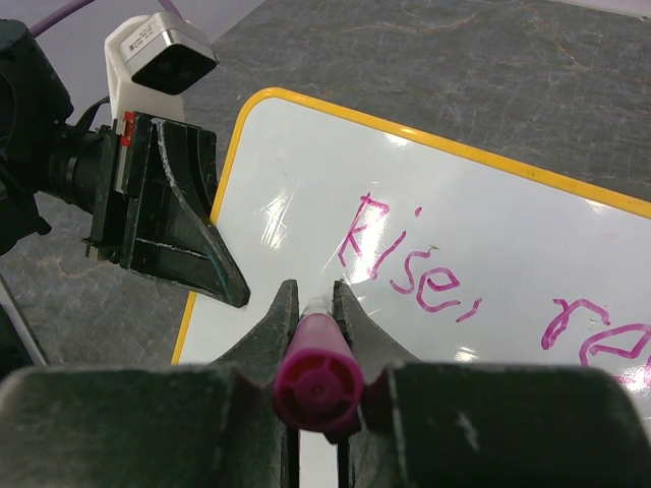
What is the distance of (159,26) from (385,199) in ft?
0.52

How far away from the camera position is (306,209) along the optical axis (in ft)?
0.74

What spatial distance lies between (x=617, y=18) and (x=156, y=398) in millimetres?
605

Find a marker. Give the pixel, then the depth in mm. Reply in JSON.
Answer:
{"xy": [317, 371], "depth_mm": 64}

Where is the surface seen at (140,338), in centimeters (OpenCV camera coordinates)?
(-18.1, 9.3, 39.2)

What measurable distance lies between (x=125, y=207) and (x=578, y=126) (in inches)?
16.34

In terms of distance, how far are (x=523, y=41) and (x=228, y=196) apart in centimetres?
42.6

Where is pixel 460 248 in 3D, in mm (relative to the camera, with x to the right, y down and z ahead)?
(65, 2, 188)

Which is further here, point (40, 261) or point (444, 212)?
point (40, 261)

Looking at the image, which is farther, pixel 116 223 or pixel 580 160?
pixel 580 160

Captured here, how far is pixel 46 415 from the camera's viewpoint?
3.3 centimetres

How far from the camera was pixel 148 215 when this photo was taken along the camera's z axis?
24.9 cm

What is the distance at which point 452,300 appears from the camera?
0.19 m

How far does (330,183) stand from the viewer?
218mm

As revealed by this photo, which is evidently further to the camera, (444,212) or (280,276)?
(280,276)

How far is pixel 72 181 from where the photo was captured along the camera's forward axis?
0.855ft

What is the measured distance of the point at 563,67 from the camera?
0.43 m

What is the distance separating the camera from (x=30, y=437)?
0.106 ft
